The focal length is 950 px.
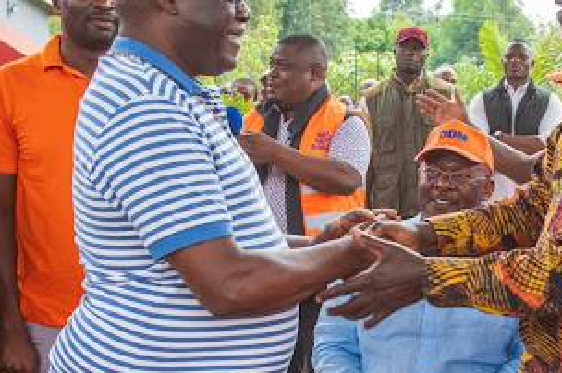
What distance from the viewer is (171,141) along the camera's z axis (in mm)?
1770

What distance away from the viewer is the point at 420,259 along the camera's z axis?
2.03m

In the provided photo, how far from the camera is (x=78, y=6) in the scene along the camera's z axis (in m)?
3.24

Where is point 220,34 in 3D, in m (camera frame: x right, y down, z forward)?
(-0.12, -0.31, 2.03)

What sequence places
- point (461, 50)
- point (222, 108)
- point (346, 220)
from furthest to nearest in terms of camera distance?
point (461, 50)
point (346, 220)
point (222, 108)

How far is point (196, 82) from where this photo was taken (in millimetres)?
1997

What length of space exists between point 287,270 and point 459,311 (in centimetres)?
145

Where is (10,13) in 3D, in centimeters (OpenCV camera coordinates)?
(-500, -320, 1877)

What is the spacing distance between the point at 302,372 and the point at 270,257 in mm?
3404

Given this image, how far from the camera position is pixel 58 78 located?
328 cm

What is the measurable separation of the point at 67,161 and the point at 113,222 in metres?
1.37

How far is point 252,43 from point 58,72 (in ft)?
79.4

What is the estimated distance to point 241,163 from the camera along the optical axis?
6.42 ft

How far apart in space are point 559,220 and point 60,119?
1826 millimetres

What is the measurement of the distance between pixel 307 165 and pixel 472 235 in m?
2.15

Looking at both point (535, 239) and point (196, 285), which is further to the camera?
point (535, 239)

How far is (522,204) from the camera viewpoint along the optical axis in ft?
8.11

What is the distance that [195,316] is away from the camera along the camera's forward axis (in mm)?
1844

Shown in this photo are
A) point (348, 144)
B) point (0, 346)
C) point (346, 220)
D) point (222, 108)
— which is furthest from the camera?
point (348, 144)

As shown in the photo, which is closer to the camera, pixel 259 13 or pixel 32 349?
pixel 32 349

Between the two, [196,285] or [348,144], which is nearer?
[196,285]

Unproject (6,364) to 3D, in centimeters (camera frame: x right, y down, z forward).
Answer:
(-89, 58, 319)

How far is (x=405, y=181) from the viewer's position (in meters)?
6.43
